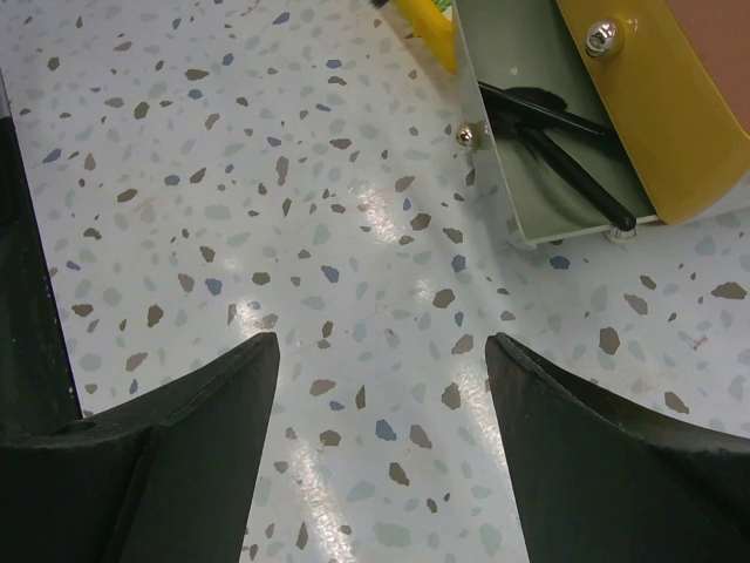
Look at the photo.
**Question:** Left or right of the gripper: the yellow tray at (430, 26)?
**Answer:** Right

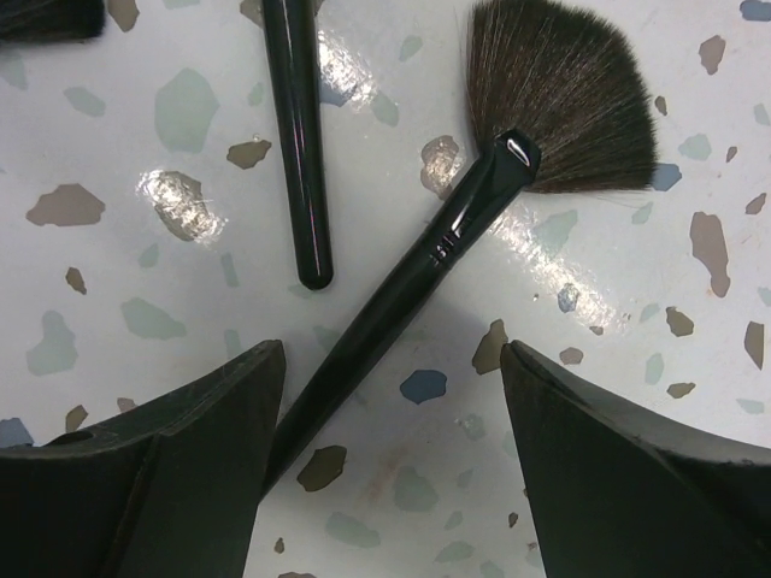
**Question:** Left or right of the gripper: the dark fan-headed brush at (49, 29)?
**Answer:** Left

